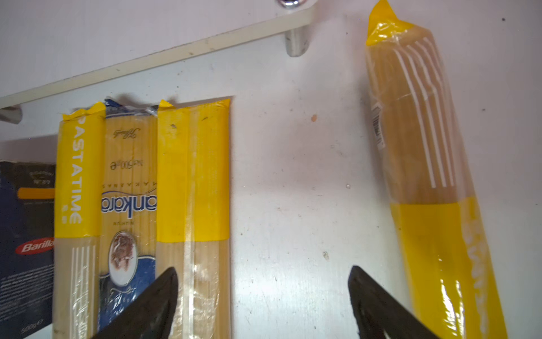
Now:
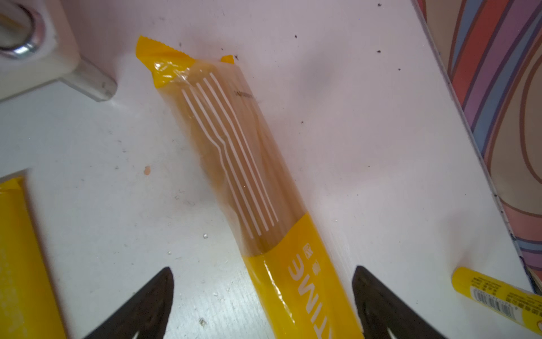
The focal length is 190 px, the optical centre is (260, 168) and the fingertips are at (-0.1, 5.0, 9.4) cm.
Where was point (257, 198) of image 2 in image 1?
[442, 157]
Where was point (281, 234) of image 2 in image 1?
[455, 197]
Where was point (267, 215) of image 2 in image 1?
[448, 174]
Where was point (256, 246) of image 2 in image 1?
[428, 195]
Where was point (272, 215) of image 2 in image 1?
[453, 177]
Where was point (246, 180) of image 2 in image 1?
[442, 136]
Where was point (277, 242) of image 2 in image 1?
[450, 201]
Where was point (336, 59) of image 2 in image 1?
out of view
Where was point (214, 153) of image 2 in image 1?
[411, 107]
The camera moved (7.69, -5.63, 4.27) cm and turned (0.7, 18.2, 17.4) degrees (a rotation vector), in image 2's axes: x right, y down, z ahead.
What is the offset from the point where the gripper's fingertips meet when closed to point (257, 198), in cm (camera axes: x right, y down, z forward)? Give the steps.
In image 1: (442, 157)
Lens distortion: small
With the camera's turn undone = (442, 157) rotated by (-0.7, -18.2, -17.4) degrees = (343, 126)
Disparity in x = 343 - 257 = 86 px
Pixels from centre = 343 - 260 = 83 px
Depth = (focal length × move right - pixels from centre × move ahead) / disparity = (190 × 7.69 - 83 × 4.27) / 86 = (1461.1 - 354.41) / 86 = 1106.69 / 86 = 12.9 cm
Right of the camera = (x - centre x) × depth / focal length = (257 - 260) × 12.9 / 190 = -0.2 cm
Down from the camera = (y - centre y) × depth / focal length = (198 - 168) × 12.9 / 190 = 2.0 cm
From the fingertips = (right, down, depth) - fingertips = (-0.2, 2.0, 12.9) - (-0.1, 5.0, 9.4) = (-0.1, -3.0, 3.5) cm
Between the fingers? no
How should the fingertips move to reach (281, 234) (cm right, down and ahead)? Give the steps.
In image 1: (455, 197)
Lens distortion: small
With the camera's turn undone = (455, 197) rotated by (-0.7, -18.2, -17.4) degrees = (360, 154)
Disparity in y = 154 - 234 = -80 px
Pixels from centre = 154 - 168 = -14 px
Depth = (focal length × move down - pixels from centre × move ahead) / disparity = (190 × (-5.63) - (-14) × 4.27) / (-80) = (-1069.7 - (-59.78)) / (-80) = -1009.92 / (-80) = 12.6 cm
Right of the camera ≈ 1.4 cm
Down from the camera ≈ 4.1 cm
From the fingertips = (right, down, depth) - fingertips = (1.4, 4.1, 12.6) - (-0.1, 5.0, 9.4) = (1.5, -0.9, 3.2) cm
Between the fingers? no
